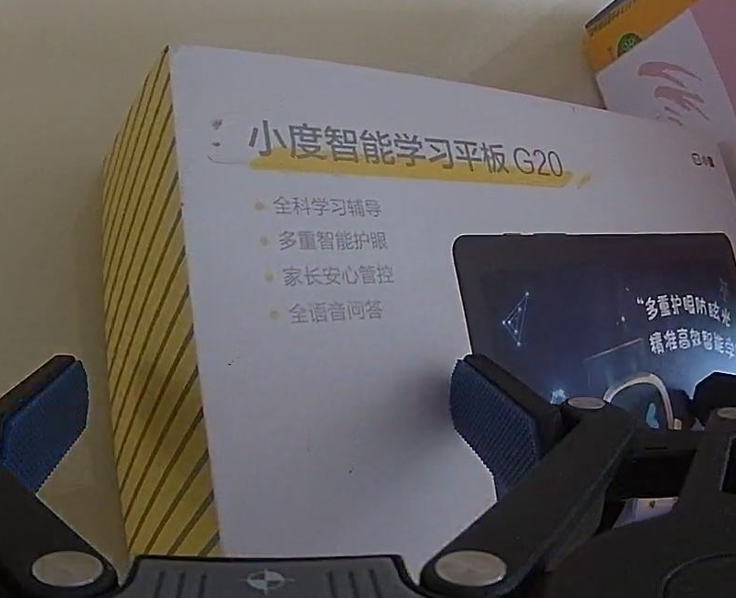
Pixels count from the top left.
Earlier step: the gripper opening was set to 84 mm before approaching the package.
distance from point (331, 287) to point (147, 529) (cm)? Digits only.
7.4

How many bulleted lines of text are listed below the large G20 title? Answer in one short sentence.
There are four bulleted lines.

Please give distance of the white tablet box @ (410, 254) from point (569, 367). Give it in cm. Digits only.
5.8

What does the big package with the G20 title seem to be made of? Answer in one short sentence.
It seems to be made of cardboard.

Estimate the distance between the camera and the white tablet box @ (410, 254). Give it in cm. Digits only.
16.4

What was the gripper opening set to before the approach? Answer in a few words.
84 mm

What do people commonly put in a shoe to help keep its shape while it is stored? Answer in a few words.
A shoe tree

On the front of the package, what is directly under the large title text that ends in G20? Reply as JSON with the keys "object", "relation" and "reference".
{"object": "yellow stripe", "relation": "under", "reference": "large title text"}

